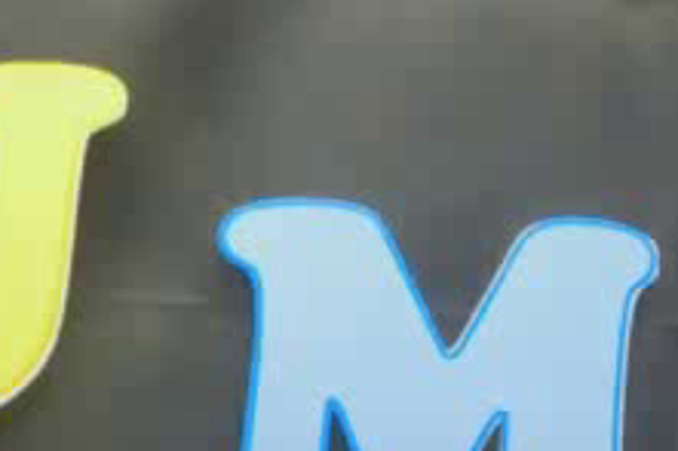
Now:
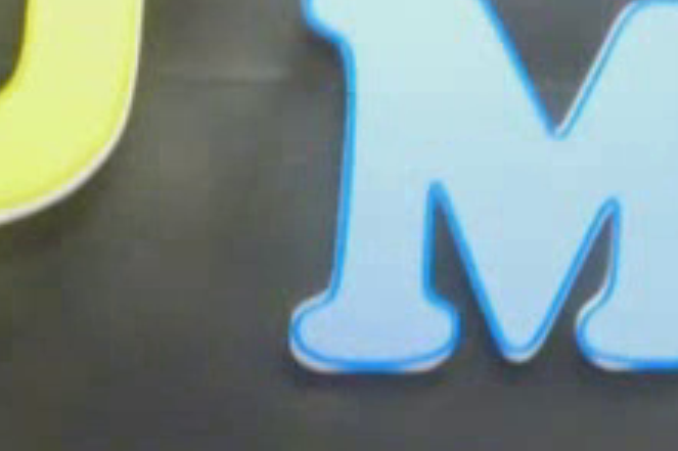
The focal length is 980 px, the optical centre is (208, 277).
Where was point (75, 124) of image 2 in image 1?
[13, 345]
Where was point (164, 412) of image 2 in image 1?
out of view
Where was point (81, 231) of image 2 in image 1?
[23, 428]
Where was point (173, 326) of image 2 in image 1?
out of view
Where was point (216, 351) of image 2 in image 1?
out of view
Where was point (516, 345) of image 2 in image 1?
out of view
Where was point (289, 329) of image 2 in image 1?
out of view
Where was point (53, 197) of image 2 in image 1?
out of view
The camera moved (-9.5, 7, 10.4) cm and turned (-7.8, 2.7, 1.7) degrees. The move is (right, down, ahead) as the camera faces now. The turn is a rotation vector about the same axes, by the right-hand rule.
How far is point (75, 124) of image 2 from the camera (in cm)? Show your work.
Same point in image 1: (13, 345)
Lens distortion: too large to triangulate
Depth ~ 63.6 cm
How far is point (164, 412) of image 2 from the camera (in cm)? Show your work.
Same point in image 1: out of view, so can't triangulate
Depth ~ 65.2 cm
